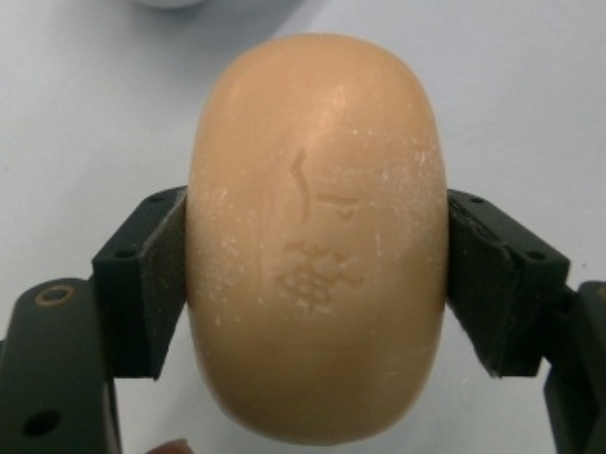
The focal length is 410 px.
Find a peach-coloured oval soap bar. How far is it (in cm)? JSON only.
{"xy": [317, 210], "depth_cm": 7.3}
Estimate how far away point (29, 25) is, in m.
0.18
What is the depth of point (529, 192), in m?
0.18
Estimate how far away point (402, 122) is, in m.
0.08
